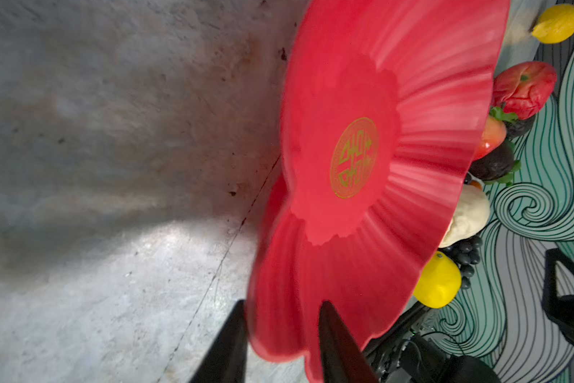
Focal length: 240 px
If arms enter from the left and right edges of the photo and the nearer arm always does the grasp, should the left arm take the red apple located at 523,86?
=> No.
Which direction, left or right, would you tug the red flower-shaped fruit bowl located at 388,92 to get it nearer the middle of the image?
=> Left.
